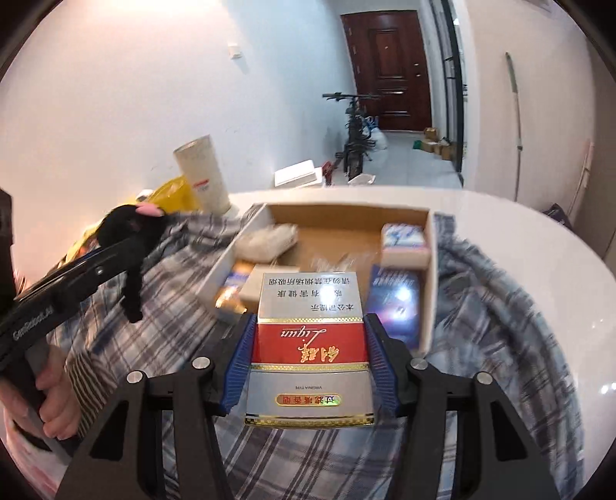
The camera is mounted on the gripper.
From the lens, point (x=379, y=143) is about 8 ft away.
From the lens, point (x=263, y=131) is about 4 ft away.
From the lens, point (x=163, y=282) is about 1 ft away.
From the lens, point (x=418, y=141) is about 9 ft away.
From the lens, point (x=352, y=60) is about 9 ft away.
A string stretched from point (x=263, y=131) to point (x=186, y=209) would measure 3 ft.
